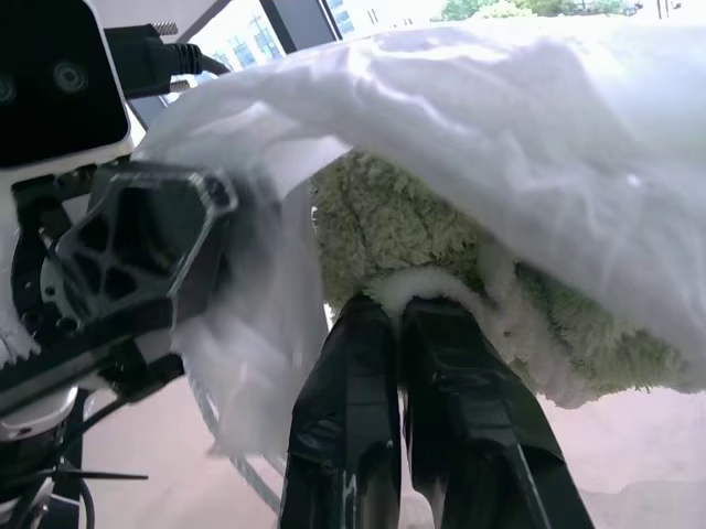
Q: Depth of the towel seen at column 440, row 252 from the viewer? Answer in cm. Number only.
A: 8.3
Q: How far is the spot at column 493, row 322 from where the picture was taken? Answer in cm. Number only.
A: 8.4
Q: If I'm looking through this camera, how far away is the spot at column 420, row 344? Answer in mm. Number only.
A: 70
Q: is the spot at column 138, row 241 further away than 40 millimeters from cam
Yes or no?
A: Yes.
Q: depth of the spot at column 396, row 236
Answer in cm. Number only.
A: 8.2
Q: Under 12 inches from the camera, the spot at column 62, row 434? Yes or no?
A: Yes.
